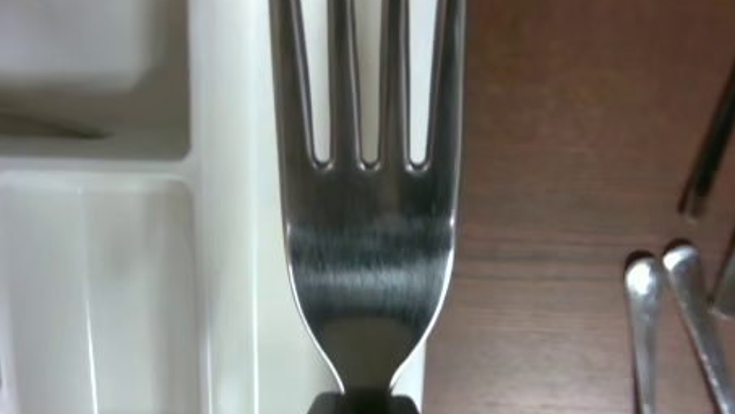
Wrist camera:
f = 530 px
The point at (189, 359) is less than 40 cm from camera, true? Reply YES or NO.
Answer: YES
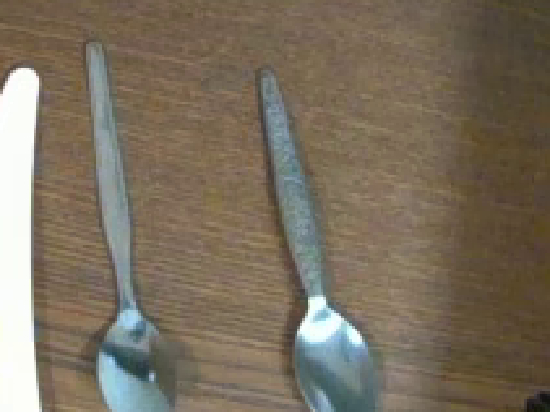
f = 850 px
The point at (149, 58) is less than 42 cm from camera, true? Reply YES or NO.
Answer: YES
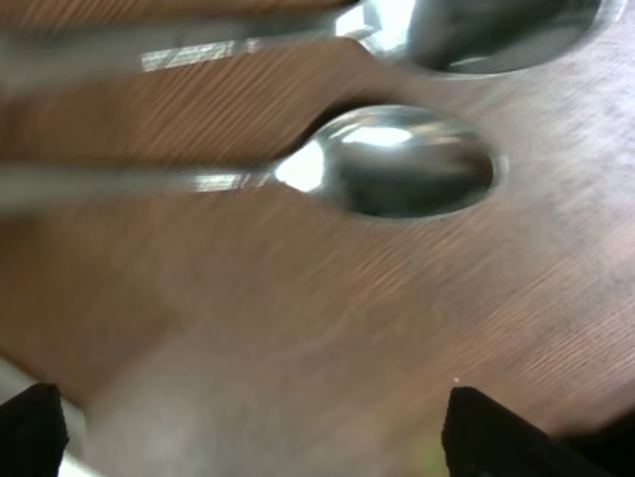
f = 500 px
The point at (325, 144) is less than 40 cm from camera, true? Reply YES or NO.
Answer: YES
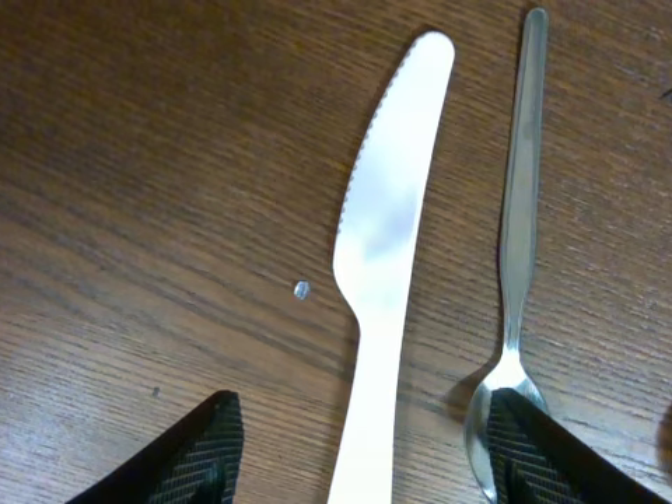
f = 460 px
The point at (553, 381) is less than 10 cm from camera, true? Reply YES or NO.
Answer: NO
